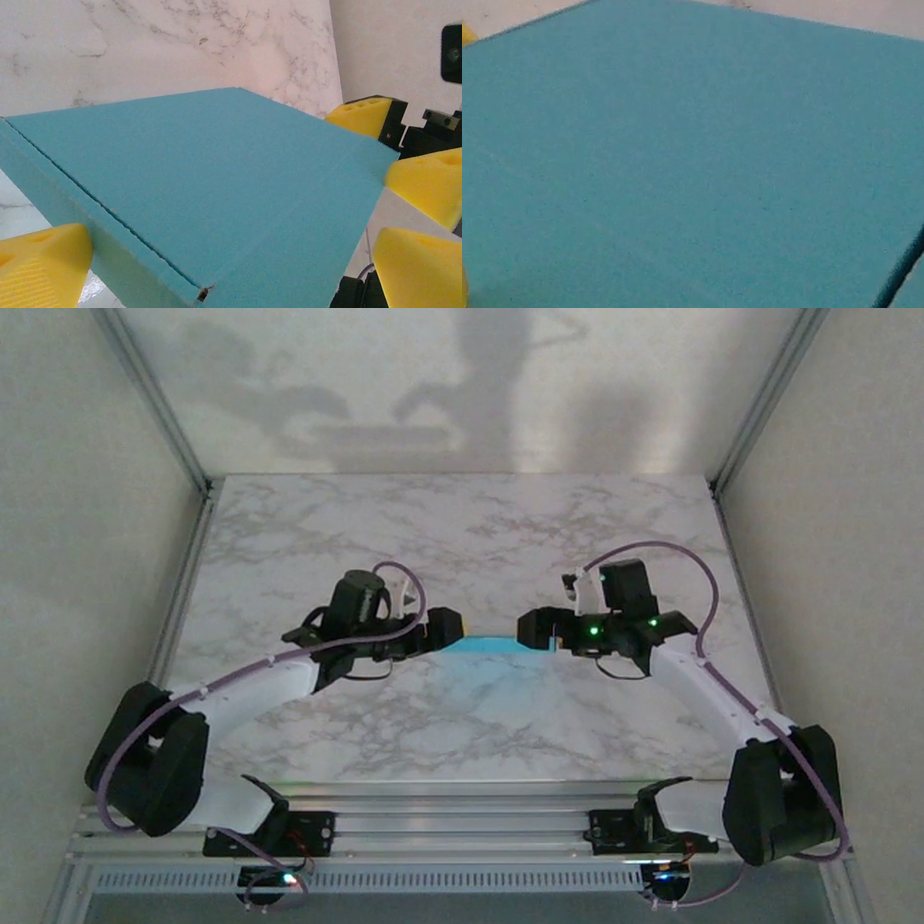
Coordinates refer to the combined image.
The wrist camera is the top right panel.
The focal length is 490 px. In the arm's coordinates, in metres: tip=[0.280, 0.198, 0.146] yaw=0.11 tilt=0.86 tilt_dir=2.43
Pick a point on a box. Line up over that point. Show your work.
Box: pixel (678, 165)
Going straight down, the gripper lands at: (705, 271)
Offset right in the picture ~ -0.017 m
Offset up in the picture ~ 0.020 m
Picture right, in the arm's axes = (cos(yaw), sin(yaw)) = (cos(0.11), sin(0.11)) = (0.994, 0.110)
Picture up, in the arm's axes = (-sin(yaw), cos(yaw)) = (-0.110, 0.994)
Move = offset right * picture right + offset up * picture up = -0.017 * (0.994, 0.110) + 0.020 * (-0.110, 0.994) = (-0.019, 0.018) m
Target = tip + move = (0.280, 0.198) + (-0.019, 0.018) = (0.261, 0.216) m
Length of the move = sqrt((-0.019)**2 + 0.018**2) = 0.026 m
Already lined up (within 0.02 m)? 0.026 >= 0.02, so no
